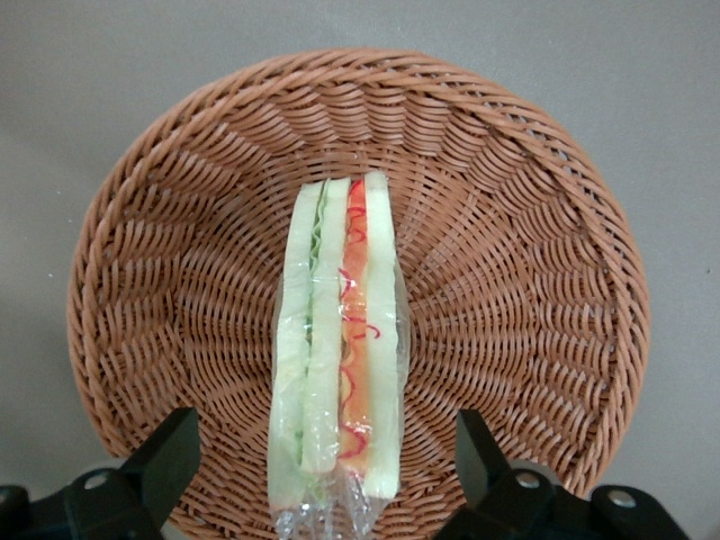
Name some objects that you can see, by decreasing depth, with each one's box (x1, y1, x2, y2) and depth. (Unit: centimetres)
1. brown wicker basket: [68, 48, 649, 539]; 25.2 cm
2. wrapped sandwich: [268, 172, 410, 539]; 17.3 cm

